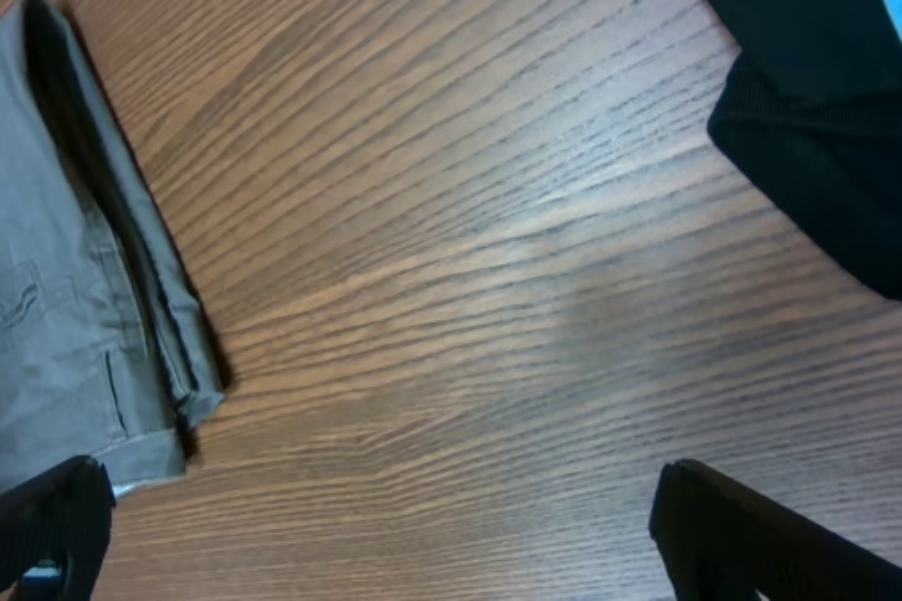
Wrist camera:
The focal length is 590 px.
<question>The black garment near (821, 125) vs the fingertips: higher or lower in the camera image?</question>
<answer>Higher.</answer>
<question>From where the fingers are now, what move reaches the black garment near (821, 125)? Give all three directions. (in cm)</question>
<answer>Right 13.4 centimeters, up 3.9 centimeters, forward 10.9 centimeters.</answer>
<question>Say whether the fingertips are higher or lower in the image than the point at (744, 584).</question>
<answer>Higher.</answer>
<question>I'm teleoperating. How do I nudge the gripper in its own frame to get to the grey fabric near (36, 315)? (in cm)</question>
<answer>Left 20.6 centimeters, down 9.4 centimeters, forward 22.9 centimeters.</answer>
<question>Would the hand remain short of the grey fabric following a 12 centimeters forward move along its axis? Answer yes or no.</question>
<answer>Yes.</answer>
